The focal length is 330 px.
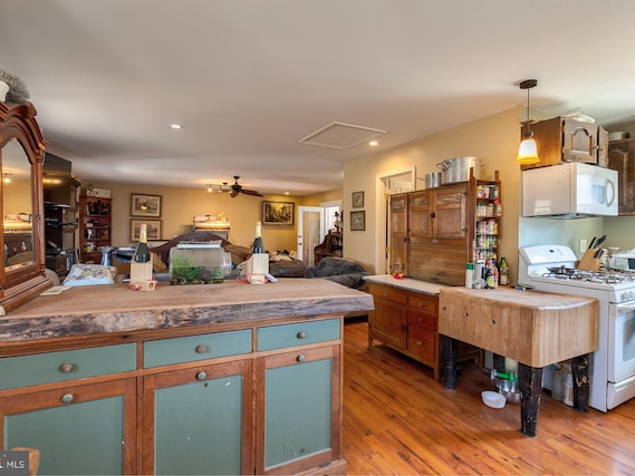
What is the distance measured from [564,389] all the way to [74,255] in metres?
6.50

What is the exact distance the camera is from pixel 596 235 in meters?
3.57

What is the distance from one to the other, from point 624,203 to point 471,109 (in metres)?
1.77

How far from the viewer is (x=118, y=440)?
49.7 inches

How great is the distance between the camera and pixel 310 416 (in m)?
1.62

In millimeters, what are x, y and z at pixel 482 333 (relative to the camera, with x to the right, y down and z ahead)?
(1186, 692, 2379)

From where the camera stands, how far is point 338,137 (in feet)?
12.7

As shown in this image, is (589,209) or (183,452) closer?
(183,452)

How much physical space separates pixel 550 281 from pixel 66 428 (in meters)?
3.14

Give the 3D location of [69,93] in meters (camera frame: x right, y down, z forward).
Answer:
(-2.05, -1.20, 2.63)

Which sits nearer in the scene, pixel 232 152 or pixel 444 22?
pixel 444 22

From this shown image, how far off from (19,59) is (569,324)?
4042mm

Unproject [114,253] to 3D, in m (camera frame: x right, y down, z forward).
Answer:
(-4.22, 0.32, 6.62)

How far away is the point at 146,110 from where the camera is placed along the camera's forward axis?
3027mm

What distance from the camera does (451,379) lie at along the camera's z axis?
270 cm

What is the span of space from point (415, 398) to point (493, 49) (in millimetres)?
2495

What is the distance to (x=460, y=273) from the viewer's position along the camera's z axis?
116 inches

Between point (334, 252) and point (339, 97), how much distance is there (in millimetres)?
4951

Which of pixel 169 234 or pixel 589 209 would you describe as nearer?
pixel 589 209

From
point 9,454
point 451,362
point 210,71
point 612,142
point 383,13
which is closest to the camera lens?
point 9,454

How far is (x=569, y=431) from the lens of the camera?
217 centimetres

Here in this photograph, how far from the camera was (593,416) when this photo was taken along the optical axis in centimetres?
236

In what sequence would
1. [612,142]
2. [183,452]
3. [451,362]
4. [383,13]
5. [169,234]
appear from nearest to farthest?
[183,452] < [383,13] < [451,362] < [612,142] < [169,234]
